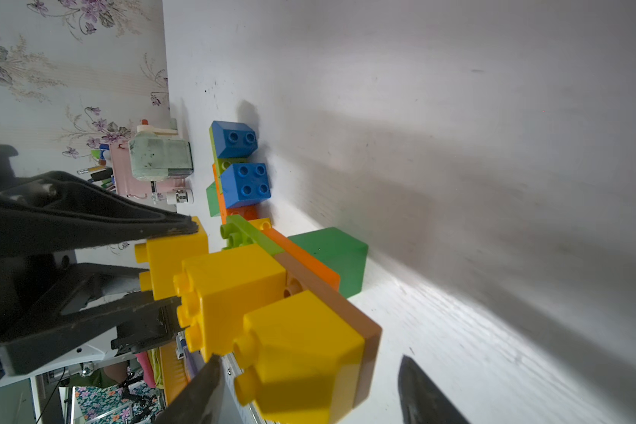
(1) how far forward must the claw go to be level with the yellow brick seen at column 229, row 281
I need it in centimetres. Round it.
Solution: 2cm
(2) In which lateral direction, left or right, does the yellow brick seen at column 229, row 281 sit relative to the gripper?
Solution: left
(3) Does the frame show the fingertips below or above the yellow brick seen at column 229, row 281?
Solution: below
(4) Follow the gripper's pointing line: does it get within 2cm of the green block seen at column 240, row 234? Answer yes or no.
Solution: no
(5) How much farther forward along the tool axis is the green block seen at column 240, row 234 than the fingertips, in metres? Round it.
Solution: 0.07m
